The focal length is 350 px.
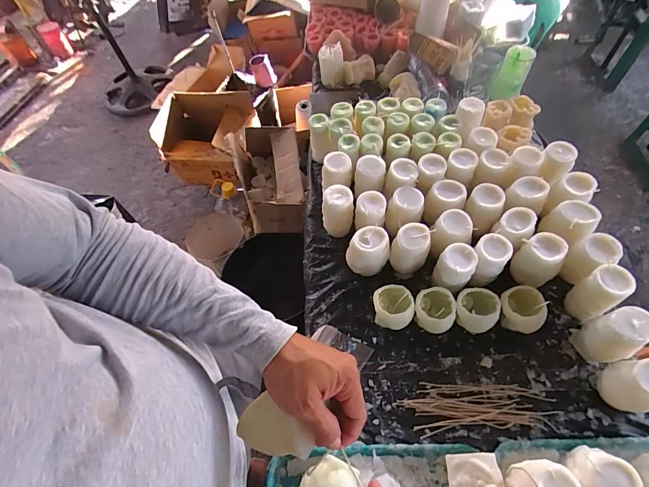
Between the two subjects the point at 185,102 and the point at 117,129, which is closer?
the point at 185,102

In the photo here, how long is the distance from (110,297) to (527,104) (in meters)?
0.94

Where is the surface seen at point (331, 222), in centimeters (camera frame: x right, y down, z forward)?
(1.5, -4.3, 72.6)

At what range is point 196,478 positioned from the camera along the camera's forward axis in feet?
0.89

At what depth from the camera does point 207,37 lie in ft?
6.92

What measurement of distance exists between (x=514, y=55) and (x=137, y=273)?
3.261ft

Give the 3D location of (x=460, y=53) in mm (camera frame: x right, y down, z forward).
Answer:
(374, -522, 961)

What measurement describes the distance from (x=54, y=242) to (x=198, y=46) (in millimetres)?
2234

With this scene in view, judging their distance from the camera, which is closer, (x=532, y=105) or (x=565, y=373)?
(x=565, y=373)

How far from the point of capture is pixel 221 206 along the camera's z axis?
54.44 inches

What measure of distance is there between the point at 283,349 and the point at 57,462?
0.17 meters

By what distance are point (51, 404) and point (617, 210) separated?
2.03m

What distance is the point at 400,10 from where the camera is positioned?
110.4 cm

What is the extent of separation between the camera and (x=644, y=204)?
1.53 metres

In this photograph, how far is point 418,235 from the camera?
64.0 centimetres

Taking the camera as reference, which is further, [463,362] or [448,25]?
[448,25]

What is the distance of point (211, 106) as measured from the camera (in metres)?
1.43

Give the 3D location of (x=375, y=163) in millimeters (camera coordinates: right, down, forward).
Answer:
(106, -164, 719)

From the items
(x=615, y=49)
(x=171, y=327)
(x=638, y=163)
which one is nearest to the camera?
(x=171, y=327)

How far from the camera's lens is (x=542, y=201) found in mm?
675

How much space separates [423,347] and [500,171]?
1.275 feet

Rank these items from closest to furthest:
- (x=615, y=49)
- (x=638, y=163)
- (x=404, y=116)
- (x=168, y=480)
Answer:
(x=168, y=480) → (x=404, y=116) → (x=638, y=163) → (x=615, y=49)

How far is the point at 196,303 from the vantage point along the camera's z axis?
34.8 centimetres
